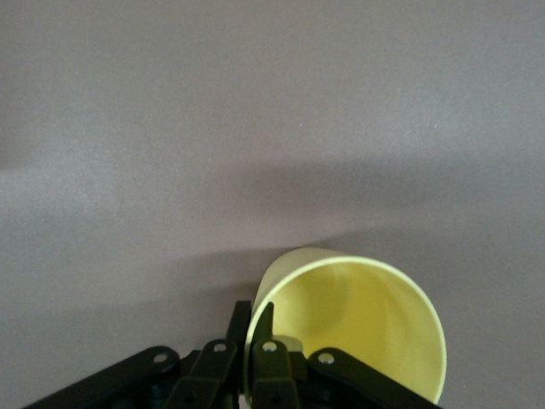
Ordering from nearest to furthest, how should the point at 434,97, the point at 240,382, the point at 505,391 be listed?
the point at 240,382 < the point at 434,97 < the point at 505,391

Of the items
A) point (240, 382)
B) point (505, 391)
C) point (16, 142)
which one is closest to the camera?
point (240, 382)

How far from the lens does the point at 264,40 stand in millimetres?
189

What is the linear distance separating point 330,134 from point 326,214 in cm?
4.7

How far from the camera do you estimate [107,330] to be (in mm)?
192

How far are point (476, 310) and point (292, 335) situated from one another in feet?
0.393

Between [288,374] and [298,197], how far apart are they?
0.112 metres

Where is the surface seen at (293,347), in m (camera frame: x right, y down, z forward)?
(0.009, 0.065, 0.153)

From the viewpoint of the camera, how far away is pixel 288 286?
0.661ft

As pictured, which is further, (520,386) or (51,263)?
(520,386)

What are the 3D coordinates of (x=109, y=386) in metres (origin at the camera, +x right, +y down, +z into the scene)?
(-0.046, 0.052, 0.096)

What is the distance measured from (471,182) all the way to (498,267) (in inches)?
2.31

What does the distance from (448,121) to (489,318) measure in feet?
0.423

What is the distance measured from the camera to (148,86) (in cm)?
18.5

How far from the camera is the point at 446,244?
0.210 m

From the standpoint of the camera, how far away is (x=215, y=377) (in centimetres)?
9.7

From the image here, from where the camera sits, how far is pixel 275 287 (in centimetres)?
13.4

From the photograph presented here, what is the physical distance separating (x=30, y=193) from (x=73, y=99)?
0.183 feet

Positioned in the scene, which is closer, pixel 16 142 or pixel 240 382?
pixel 240 382

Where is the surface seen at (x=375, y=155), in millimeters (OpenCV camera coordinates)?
(61, -29, 201)

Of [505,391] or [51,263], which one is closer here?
[51,263]

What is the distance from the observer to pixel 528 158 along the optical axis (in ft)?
0.693

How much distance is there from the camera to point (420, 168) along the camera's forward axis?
0.205 metres
